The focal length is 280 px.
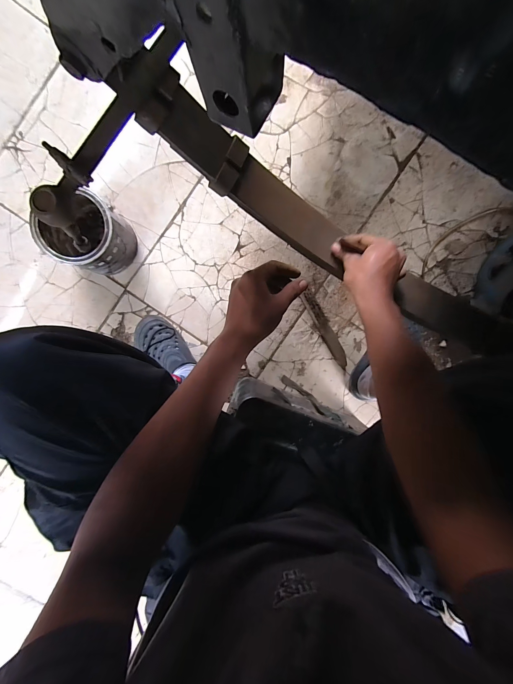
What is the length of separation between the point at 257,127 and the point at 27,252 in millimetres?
733

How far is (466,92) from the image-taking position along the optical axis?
15.0 centimetres

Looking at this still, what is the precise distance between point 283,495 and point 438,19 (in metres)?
0.465

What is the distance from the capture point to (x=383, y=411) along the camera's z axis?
35.3 centimetres

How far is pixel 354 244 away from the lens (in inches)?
17.18

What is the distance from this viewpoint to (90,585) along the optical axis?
21.5 cm

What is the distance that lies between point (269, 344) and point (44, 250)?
0.513m

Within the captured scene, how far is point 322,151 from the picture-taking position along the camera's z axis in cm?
71.6

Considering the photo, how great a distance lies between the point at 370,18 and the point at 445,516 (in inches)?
14.69

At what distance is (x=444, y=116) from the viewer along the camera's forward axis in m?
0.165

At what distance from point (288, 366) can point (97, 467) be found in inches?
20.93

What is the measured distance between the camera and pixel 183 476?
28.8 centimetres

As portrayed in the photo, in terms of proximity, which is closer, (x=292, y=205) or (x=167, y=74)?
(x=167, y=74)

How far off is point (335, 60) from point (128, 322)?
67.7 centimetres

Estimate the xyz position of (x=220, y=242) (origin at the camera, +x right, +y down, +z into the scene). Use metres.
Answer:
(-0.091, -0.254, 0.717)

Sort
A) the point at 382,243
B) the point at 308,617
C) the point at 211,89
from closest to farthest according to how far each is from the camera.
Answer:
the point at 308,617, the point at 211,89, the point at 382,243

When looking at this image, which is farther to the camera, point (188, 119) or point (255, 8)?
point (188, 119)

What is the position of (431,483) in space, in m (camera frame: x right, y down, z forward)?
(0.179, 0.145, 0.290)

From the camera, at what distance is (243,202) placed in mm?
427

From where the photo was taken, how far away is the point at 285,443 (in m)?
0.539

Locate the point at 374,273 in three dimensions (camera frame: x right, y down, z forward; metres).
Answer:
(0.164, -0.095, 0.392)

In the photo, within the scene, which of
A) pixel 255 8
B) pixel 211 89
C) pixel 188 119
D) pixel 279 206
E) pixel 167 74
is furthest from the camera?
pixel 279 206

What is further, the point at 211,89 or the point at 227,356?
the point at 227,356
